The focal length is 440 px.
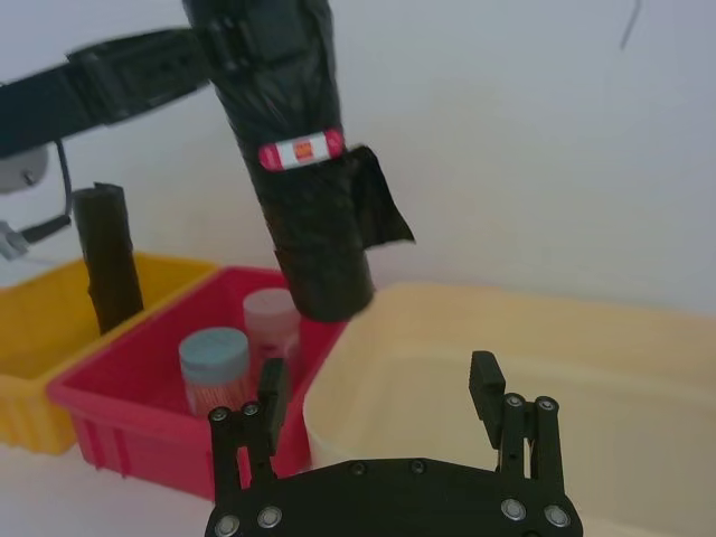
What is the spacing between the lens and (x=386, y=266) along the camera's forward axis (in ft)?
1.55

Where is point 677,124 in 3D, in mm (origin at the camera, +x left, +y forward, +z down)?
(-252, 341, -113)

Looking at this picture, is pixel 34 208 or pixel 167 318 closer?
pixel 167 318

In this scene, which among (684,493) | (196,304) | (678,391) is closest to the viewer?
(684,493)

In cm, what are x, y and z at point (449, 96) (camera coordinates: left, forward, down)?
(-8.4, 38.8, -15.2)

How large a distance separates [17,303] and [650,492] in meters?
0.54

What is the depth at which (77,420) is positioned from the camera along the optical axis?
291mm

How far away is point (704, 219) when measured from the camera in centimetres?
35.9

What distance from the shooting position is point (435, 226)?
1.438ft

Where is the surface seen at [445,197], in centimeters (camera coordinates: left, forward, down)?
(-8.8, 42.4, -6.9)

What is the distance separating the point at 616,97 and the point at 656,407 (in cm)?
24.2

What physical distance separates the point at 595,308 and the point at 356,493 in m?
0.33

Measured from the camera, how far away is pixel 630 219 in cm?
37.8

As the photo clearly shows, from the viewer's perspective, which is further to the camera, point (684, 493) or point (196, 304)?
point (196, 304)

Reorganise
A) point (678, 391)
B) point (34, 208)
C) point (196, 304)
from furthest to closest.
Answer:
1. point (34, 208)
2. point (196, 304)
3. point (678, 391)

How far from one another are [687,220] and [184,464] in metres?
0.43

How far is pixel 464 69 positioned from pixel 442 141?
62 millimetres

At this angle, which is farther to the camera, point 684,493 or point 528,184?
point 528,184

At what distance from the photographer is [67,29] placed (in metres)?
0.49

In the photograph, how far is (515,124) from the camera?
0.38m

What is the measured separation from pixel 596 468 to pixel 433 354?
0.15m

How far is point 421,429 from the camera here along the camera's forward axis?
33.3 cm

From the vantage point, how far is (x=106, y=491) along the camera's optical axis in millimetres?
284
